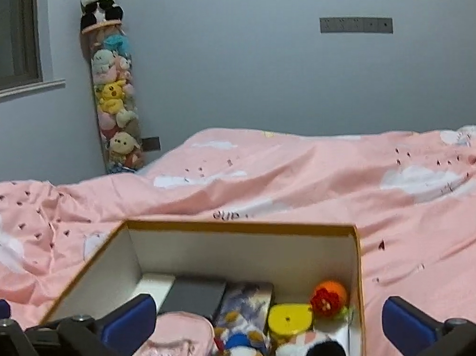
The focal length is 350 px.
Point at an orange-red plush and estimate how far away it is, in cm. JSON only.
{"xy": [328, 297], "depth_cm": 39.1}
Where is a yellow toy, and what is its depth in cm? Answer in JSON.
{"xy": [288, 320], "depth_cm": 39.8}
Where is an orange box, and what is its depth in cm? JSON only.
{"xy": [87, 273], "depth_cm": 35.8}
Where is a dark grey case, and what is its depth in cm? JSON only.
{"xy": [194, 297], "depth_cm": 42.1}
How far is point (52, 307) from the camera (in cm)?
29.6
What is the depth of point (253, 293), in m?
0.433
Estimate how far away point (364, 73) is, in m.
1.890
